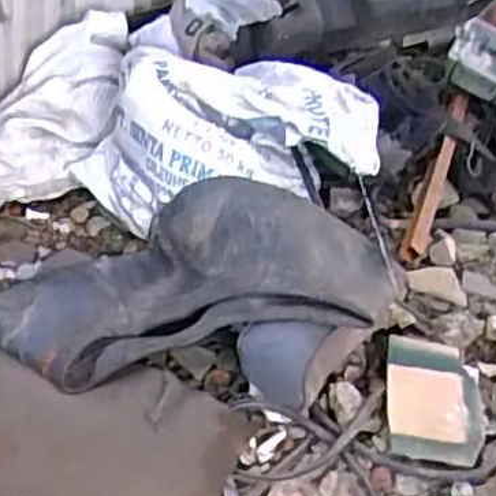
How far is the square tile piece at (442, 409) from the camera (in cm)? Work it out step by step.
Edge pixels: (435, 342), (435, 462)
Actual span ~ 19.9 cm
Span in the image = 462 - 342 = 120 px
Focal length ~ 840 px
Distance = focal length * actual span / span in the image = 840 * 19.9 / 120 = 139.3 cm
